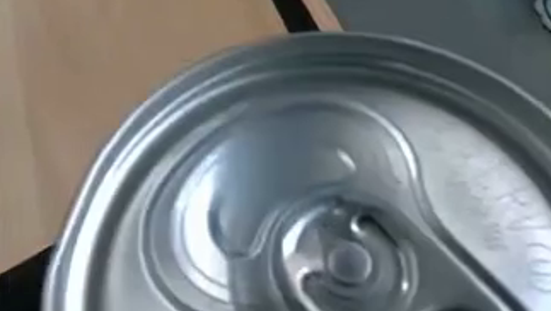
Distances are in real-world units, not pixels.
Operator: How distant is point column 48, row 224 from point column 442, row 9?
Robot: 159.9 cm
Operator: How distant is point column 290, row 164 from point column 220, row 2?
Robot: 17.8 cm
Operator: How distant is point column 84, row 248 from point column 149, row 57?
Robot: 16.5 cm
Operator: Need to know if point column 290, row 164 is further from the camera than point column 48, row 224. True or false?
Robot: false
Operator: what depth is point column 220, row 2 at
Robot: 23.4 cm
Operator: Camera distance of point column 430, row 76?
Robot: 7.5 cm
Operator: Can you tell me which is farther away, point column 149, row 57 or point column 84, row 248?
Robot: point column 149, row 57
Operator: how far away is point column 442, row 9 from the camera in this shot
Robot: 161.0 cm
